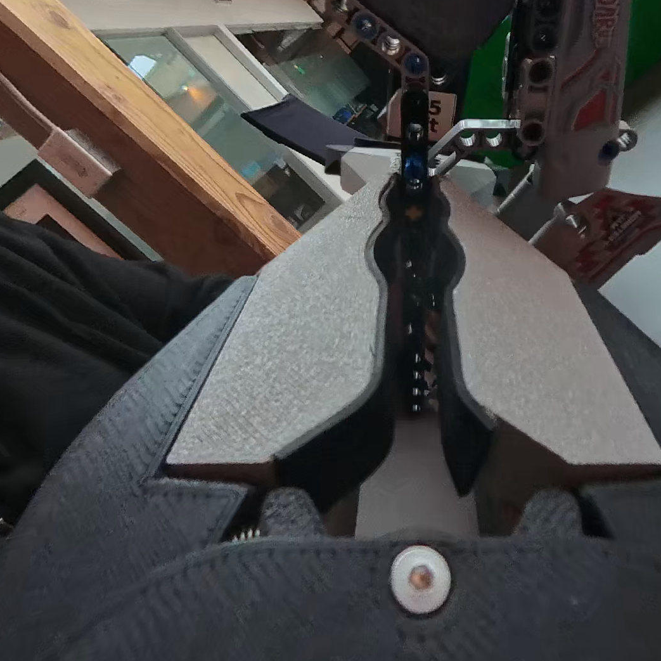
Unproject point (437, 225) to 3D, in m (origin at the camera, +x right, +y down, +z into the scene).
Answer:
(0.027, -0.027, 0.123)

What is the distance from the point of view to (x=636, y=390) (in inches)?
2.77

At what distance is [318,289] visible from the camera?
95 mm

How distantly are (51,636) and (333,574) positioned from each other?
1.08 inches

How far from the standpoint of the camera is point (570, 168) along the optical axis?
12.6 cm

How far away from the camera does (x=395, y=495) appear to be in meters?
0.245

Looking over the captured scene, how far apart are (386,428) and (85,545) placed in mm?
39

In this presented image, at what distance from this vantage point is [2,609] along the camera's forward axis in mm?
64

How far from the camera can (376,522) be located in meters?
0.245

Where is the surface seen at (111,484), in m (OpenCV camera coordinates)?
(-0.025, 0.017, 0.072)

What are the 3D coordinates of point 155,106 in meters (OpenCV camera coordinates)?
(-0.354, -0.473, 1.063)

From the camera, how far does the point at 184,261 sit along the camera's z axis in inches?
43.24

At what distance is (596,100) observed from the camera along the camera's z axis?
11.4 centimetres

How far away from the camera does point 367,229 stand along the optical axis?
107 millimetres
